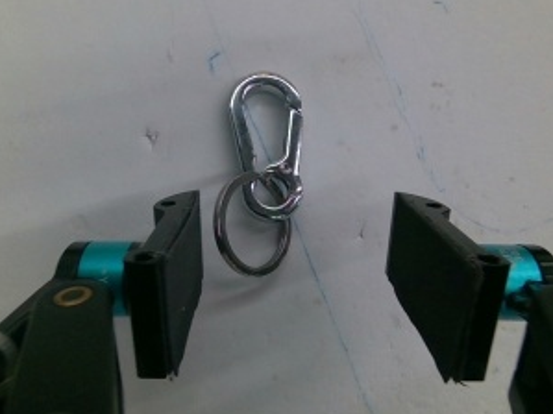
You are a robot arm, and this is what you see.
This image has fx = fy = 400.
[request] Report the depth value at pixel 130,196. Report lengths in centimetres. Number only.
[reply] 12.1
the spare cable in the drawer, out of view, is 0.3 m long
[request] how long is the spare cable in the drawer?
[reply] 0.3 m
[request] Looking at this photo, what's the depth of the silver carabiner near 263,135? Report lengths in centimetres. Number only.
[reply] 13.4
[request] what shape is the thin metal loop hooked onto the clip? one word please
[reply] round
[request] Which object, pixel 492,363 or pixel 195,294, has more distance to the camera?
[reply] pixel 492,363
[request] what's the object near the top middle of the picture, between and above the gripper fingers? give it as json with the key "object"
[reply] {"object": "carabiner"}
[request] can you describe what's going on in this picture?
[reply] a shiny silver carabiner with a metal key ring attached is lying on a pale, scuffed surface with some blue lines drawn on it. two black gripper fingers with teal parts reach in from the left and right, open on either side of it.
